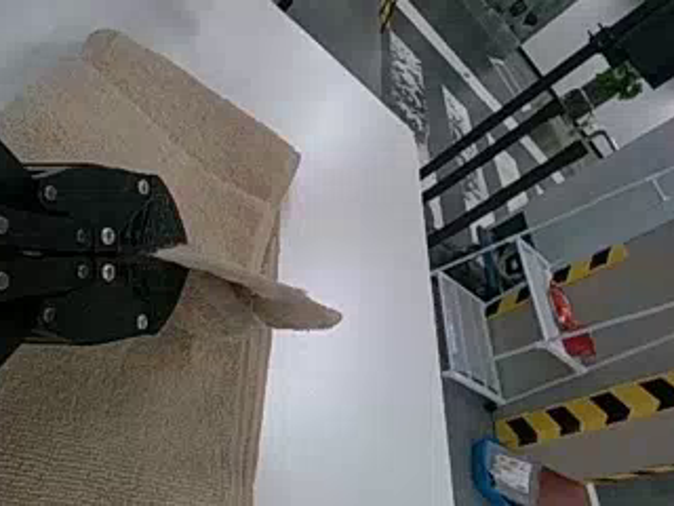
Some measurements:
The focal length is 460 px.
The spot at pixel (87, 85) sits 30.4 cm from the camera.
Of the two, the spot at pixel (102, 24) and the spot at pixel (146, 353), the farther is the spot at pixel (102, 24).
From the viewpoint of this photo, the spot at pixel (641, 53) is 161.3 cm away.
